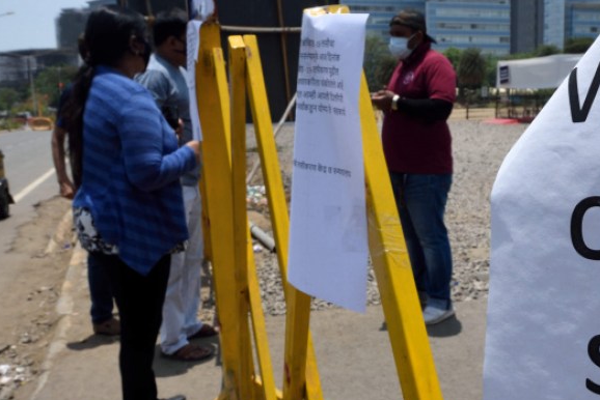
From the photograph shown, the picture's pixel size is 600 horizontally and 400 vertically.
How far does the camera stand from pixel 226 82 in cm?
258

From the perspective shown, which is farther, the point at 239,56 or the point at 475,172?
the point at 475,172

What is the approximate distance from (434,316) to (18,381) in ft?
8.64

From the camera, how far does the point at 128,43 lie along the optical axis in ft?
10.9

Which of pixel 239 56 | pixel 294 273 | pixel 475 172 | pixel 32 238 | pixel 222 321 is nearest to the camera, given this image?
pixel 294 273

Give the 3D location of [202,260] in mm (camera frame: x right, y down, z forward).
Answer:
(-590, 377, 4714)

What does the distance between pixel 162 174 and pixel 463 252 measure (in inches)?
173

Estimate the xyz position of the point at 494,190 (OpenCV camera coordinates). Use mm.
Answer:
(247, -12, 951)

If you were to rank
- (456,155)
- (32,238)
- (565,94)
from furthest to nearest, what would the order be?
(456,155) → (32,238) → (565,94)

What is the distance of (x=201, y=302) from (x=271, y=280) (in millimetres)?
596

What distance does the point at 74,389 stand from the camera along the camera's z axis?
431 centimetres

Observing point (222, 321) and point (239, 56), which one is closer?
point (239, 56)

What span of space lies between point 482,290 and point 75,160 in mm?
3226

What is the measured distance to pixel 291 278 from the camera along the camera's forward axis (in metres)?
1.78

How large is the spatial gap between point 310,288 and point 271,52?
8.54ft

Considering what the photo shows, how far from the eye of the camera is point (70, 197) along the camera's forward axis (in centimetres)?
451

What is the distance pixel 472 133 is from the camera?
2735 cm

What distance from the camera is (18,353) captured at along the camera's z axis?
539cm

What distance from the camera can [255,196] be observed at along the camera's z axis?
959 centimetres

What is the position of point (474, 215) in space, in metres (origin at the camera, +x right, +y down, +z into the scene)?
(2.11, 0.18, 9.02)

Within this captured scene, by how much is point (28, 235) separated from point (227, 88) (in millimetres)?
8468

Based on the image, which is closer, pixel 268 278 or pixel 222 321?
pixel 222 321

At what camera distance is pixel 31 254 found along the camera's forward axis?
30.0 feet
